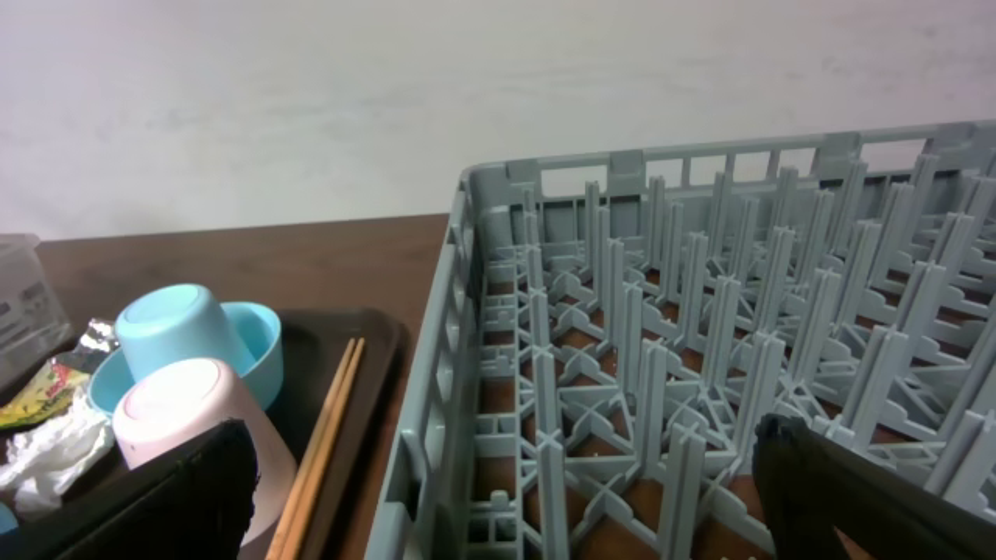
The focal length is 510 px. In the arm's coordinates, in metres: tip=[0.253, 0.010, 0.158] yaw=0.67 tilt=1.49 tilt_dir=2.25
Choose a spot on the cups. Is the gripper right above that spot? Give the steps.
Cups: pixel (189, 420)
Where the gripper would land: below the image
Error right in the image ≈ -0.152 m
Error up in the image ≈ 0.104 m
Image right, in the arm's axes = (cos(yaw), sin(yaw)) = (cos(0.67), sin(0.67)) = (0.784, 0.621)
Image up, in the arm's axes = (-sin(yaw), cos(yaw)) = (-0.621, 0.784)
Move = error right × image right + error up × image up = -0.152 × (0.784, 0.621) + 0.104 × (-0.621, 0.784) = (-0.184, -0.013) m
Target = tip + move = (0.253, 0.010) + (-0.184, -0.013) = (0.069, -0.003) m
Length of the move = √((-0.184)² + (-0.013)²) = 0.184 m
Lined up (within 0.02 m)? 0.184 ≥ 0.02, so no
